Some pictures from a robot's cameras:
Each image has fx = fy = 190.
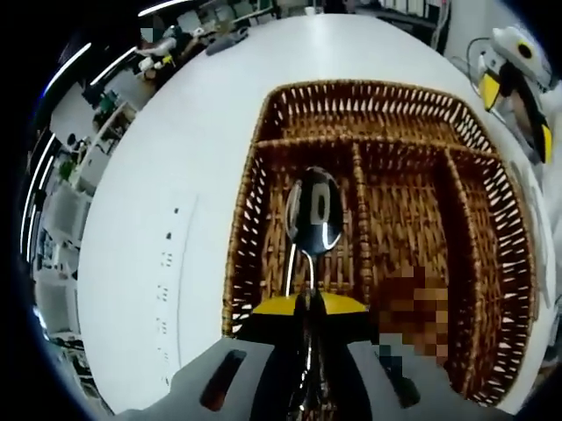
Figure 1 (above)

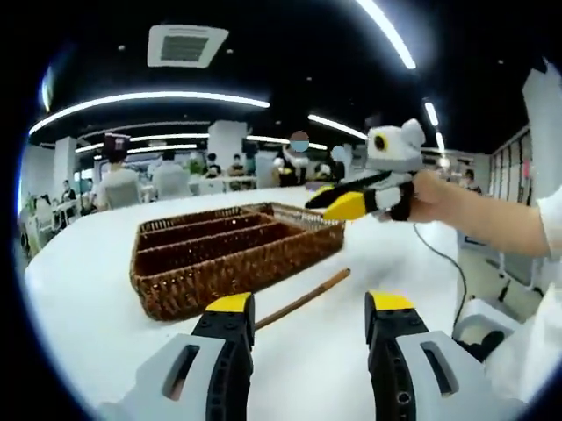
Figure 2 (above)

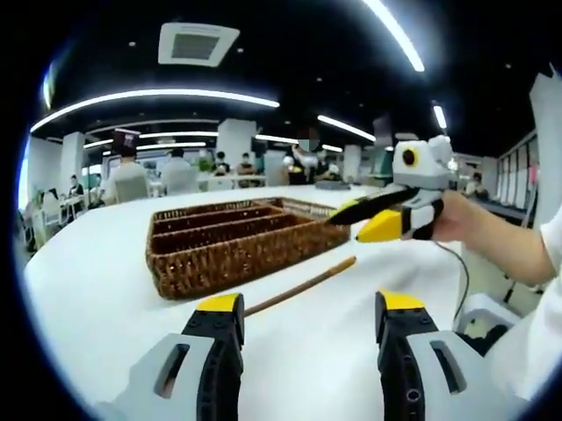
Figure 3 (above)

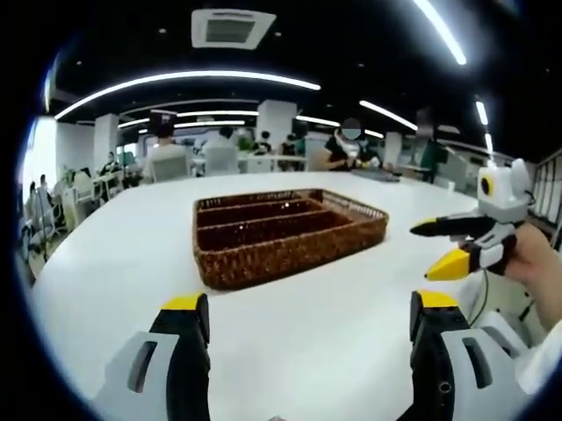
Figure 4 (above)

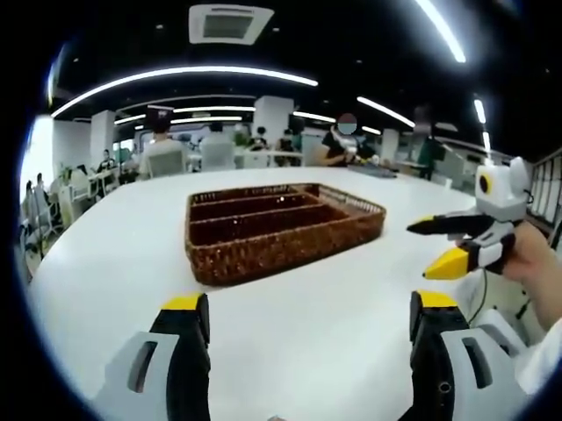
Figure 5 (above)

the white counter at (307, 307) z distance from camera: 177 millimeters
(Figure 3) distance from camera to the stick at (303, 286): 200 millimeters
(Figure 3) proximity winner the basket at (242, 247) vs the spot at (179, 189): The basket at (242, 247)
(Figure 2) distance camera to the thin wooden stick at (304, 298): 193 millimeters
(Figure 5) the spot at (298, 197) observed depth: 409 millimeters
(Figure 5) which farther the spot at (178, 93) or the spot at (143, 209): The spot at (178, 93)
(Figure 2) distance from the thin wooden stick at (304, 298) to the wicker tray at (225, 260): 95 millimeters
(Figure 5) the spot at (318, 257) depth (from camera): 264 millimeters
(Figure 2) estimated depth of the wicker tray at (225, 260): 175 millimeters
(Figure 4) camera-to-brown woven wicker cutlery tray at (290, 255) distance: 236 millimeters
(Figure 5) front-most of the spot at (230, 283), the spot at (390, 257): The spot at (230, 283)
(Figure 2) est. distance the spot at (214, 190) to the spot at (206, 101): 2209 millimeters
